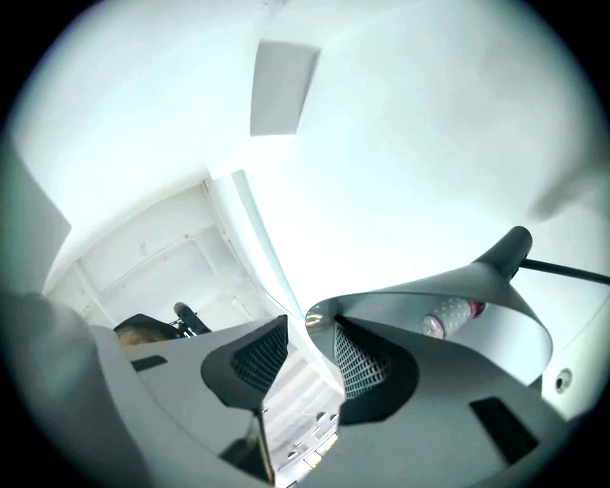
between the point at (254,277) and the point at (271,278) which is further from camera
The point at (254,277).
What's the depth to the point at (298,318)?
About 111.7 cm.
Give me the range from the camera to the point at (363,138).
About 22.9 cm.
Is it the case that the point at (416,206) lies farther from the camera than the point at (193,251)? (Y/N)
N.
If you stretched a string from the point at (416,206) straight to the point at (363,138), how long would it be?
About 16.3 cm.
